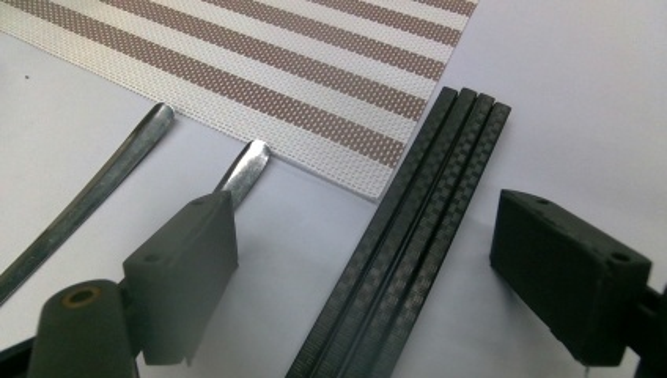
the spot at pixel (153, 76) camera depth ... 140 millimeters.
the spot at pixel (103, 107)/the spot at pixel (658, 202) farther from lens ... The spot at pixel (103, 107).
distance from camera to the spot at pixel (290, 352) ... 90 millimeters.
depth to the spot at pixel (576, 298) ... 63 millimeters.
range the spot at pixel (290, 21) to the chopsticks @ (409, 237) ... 114 millimeters.
